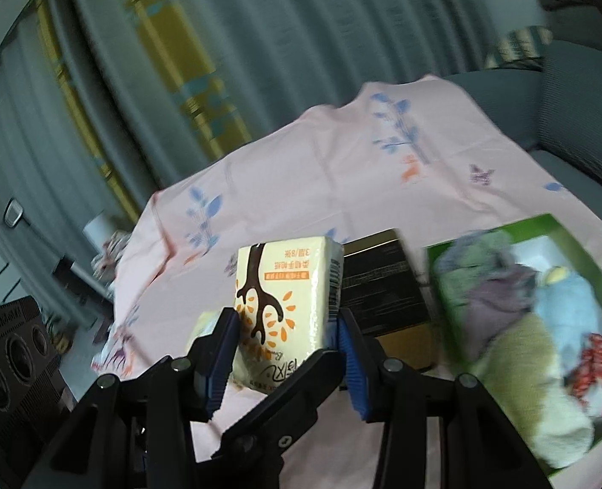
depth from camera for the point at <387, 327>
Its depth is about 20 cm.
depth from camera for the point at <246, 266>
Its depth is about 13 cm.
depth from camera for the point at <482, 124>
Its depth is about 47 cm.
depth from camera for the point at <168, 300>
Its depth is about 58 cm.
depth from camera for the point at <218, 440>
Its depth is about 25 cm.
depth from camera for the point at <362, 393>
Its depth is about 7 cm.
